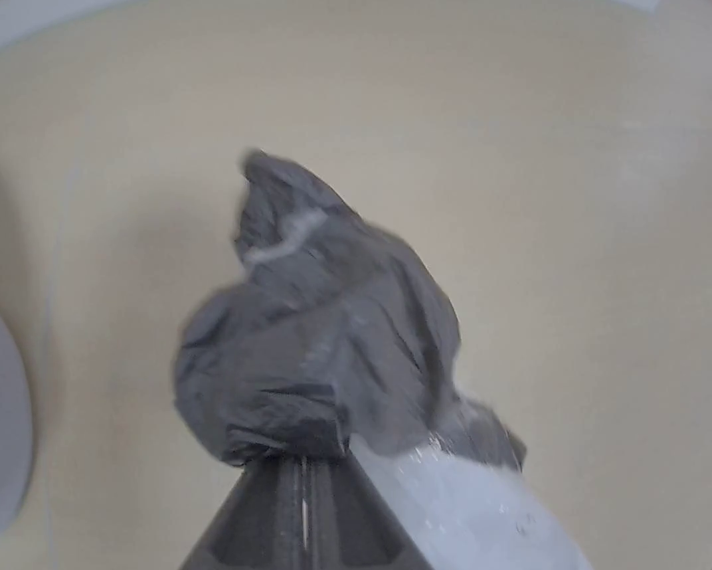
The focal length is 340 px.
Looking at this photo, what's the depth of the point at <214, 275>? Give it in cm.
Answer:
around 19.3 cm
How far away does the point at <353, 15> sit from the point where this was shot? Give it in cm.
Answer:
around 27.1 cm
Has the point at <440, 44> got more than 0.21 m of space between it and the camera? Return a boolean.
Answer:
true
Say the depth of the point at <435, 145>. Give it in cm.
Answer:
around 23.3 cm
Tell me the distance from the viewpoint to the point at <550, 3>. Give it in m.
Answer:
around 0.325 m
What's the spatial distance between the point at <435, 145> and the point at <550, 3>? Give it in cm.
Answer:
around 32.6 cm
